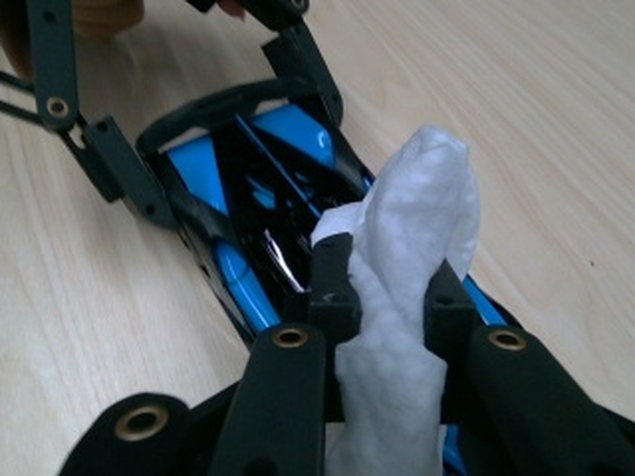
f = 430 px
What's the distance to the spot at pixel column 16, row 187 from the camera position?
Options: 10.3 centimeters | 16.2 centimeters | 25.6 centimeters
16.2 centimeters
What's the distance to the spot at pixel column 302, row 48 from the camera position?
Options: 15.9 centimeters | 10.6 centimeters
15.9 centimeters
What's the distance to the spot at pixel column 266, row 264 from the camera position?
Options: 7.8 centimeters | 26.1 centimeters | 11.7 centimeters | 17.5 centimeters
11.7 centimeters
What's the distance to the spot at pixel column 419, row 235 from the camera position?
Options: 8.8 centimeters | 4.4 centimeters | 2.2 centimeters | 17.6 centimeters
8.8 centimeters
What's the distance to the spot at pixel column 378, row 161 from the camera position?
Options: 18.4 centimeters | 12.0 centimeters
18.4 centimeters
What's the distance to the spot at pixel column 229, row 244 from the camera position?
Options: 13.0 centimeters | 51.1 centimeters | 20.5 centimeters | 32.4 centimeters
13.0 centimeters
